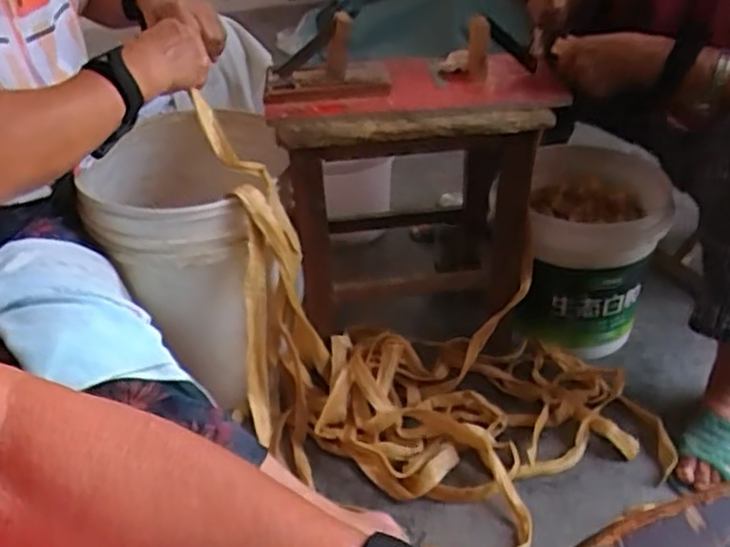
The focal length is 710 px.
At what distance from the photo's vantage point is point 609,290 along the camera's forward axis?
1.06 metres

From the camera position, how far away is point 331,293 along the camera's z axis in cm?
103.5

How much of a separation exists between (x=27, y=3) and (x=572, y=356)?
3.054ft

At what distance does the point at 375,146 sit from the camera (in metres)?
0.89

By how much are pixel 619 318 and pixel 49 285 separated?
81.3 cm

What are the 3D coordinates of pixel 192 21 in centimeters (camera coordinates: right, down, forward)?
(-22.5, -32.9, 92.4)

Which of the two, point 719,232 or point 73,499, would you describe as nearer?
point 73,499

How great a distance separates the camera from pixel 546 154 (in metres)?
1.21

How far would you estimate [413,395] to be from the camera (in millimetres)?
1089

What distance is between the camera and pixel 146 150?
43.57 inches

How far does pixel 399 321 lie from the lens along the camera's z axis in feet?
3.99

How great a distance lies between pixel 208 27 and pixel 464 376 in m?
0.63

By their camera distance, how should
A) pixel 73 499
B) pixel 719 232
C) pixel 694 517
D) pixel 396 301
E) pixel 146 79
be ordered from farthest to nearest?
1. pixel 396 301
2. pixel 719 232
3. pixel 146 79
4. pixel 694 517
5. pixel 73 499

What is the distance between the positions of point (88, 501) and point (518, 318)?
2.952 ft

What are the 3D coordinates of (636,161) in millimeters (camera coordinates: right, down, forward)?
(469, -194, 1224)

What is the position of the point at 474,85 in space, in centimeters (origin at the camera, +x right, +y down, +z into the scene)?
(14.9, -25.7, 96.6)

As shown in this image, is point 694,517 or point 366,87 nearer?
point 694,517

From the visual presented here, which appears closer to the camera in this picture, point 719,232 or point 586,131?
point 719,232

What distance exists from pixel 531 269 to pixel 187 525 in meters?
0.88

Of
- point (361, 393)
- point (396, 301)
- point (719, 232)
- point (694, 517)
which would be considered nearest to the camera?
point (694, 517)

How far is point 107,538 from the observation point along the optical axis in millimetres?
239

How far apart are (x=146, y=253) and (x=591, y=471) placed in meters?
0.66

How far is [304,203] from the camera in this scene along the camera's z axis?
97.4 cm
